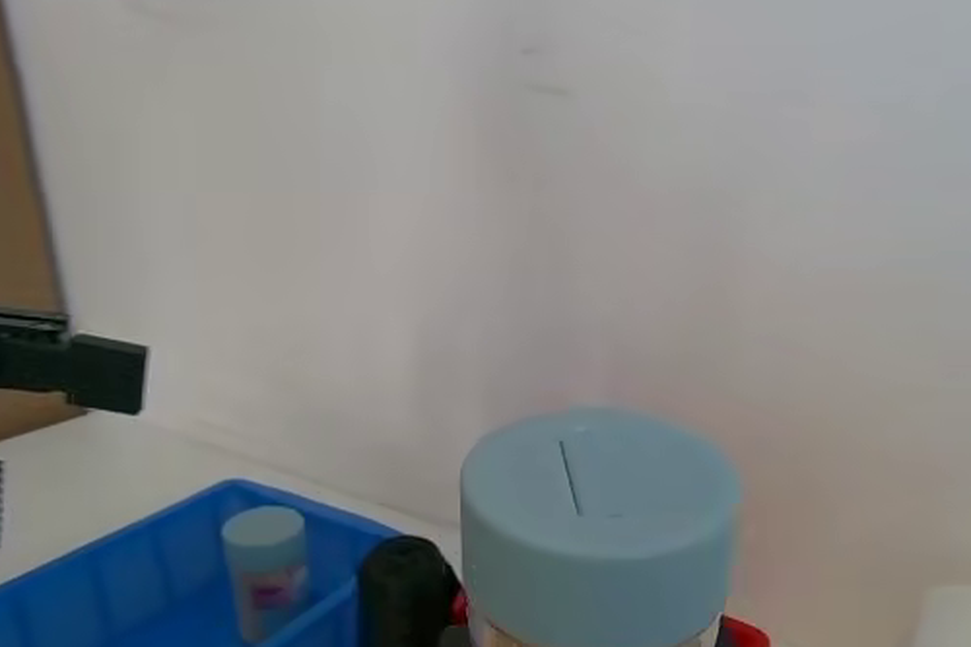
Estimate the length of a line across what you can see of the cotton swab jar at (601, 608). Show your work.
Actual size: about 4.1 cm
Edges: (471, 619), (725, 598)
Size in pixels = sqrt((725 - 471)^2 + (619 - 598)^2) = 255 px
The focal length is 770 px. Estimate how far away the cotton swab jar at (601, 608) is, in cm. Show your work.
Distance from the camera = focal length * actual size / size in pixels = 770 * 4.1 / 255 = 12.4 cm
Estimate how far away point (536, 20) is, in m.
0.48
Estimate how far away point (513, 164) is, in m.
0.52
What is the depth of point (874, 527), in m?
0.48
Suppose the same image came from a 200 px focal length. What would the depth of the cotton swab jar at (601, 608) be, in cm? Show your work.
Distance from the camera = focal length * actual size / size in pixels = 200 * 4.1 / 255 = 3.2 cm
